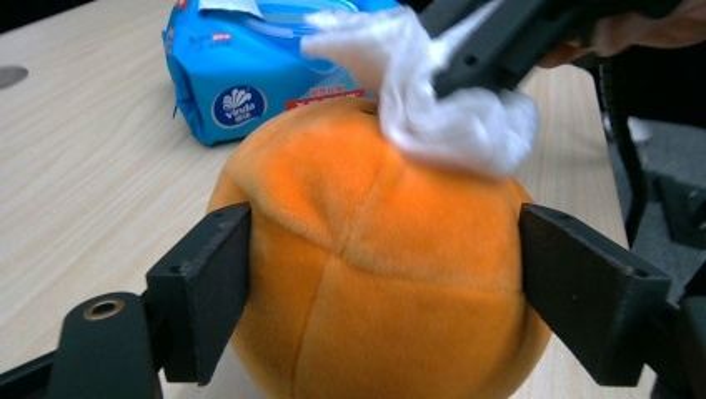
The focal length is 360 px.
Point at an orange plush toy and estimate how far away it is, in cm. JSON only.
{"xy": [388, 315], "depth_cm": 7.3}
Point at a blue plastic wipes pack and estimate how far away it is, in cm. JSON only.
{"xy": [243, 73], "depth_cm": 23.2}
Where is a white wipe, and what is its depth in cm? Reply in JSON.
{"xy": [468, 130], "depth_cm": 8.6}
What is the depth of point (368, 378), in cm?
7.5
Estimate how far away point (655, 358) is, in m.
0.062
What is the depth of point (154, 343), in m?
0.058
